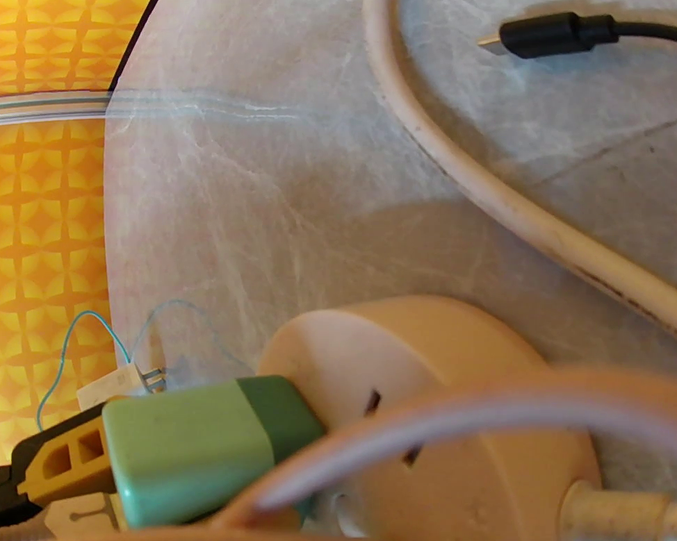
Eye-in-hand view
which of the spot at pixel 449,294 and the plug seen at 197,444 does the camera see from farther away the spot at pixel 449,294
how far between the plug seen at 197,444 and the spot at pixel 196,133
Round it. They're about 20 cm apart.
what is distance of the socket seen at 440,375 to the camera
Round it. 8 cm.
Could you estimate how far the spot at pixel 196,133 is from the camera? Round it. It's about 24 cm away.
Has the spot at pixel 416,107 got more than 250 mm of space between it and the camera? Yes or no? No.
